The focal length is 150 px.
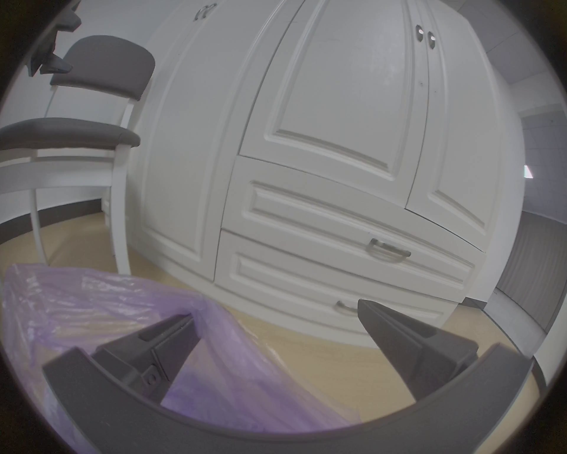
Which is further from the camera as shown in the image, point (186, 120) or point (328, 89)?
point (186, 120)

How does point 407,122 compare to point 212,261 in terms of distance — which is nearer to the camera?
point 407,122

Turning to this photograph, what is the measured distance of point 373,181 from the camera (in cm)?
28.8

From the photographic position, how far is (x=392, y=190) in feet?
0.93

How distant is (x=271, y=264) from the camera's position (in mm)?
374

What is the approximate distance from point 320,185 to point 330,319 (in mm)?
362

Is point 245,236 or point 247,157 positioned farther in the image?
point 245,236

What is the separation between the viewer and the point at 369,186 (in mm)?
292

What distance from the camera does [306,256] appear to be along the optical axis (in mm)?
346

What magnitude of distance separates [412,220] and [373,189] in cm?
12.1

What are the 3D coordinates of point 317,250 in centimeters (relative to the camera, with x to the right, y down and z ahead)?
(7.7, 5.3, 33.8)

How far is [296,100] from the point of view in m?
0.28

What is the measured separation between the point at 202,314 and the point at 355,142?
364mm

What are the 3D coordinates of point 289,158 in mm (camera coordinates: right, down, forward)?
(12, -145, 308)

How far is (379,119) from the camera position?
25.7 cm

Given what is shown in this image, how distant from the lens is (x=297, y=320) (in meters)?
0.41

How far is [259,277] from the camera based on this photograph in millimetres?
389

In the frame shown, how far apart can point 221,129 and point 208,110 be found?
0.07 meters

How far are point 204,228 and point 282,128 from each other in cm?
31.2

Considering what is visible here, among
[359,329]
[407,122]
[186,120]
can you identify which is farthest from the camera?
[359,329]

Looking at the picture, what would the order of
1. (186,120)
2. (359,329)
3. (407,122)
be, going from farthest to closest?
1. (359,329)
2. (186,120)
3. (407,122)

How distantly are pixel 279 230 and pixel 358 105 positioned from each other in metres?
0.33

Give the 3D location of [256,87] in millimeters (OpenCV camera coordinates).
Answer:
(-64, -331, 280)
